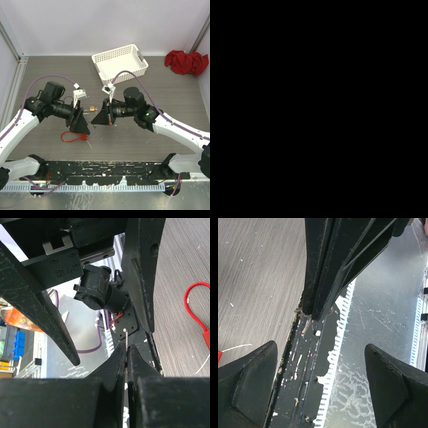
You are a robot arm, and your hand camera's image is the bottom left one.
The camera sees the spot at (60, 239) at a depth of 0.142 meters.
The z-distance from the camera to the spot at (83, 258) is 0.176 meters.
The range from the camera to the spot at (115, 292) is 0.468 meters.
